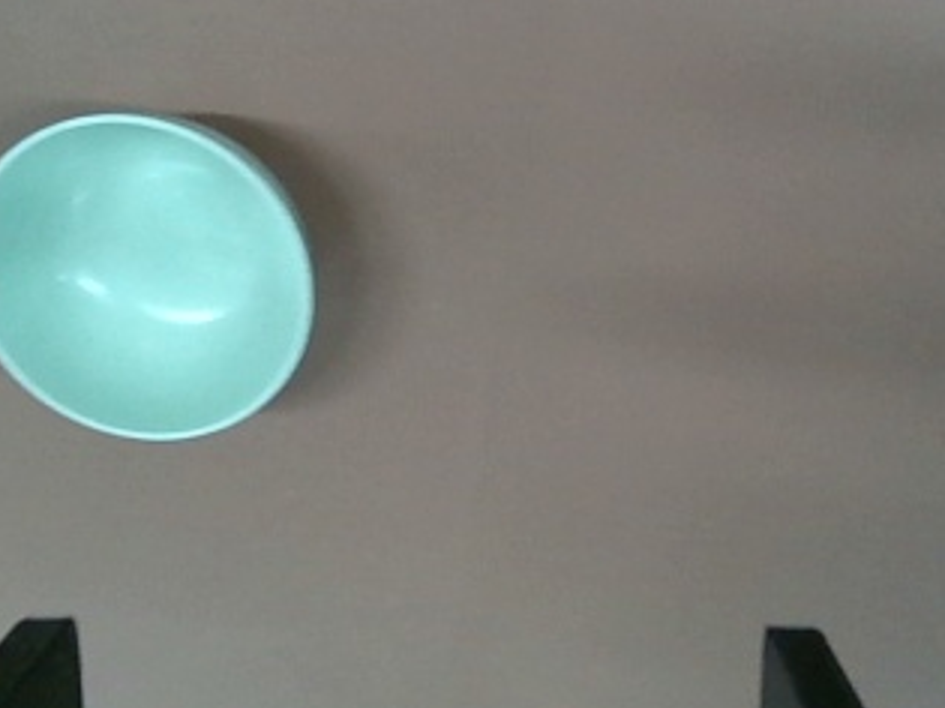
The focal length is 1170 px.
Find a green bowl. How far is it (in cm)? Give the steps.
Location: (136, 277)
Edges: (138, 115), (138, 436)
Size in the image = 436 − 115 = 321 px
True size ≈ 13.0 cm
Depth = focal length × true size ÷ size in the image = 1170 × 13.0 ÷ 321 = 47.4 cm
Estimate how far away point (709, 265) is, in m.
0.485
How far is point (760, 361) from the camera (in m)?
0.499
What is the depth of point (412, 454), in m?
0.525
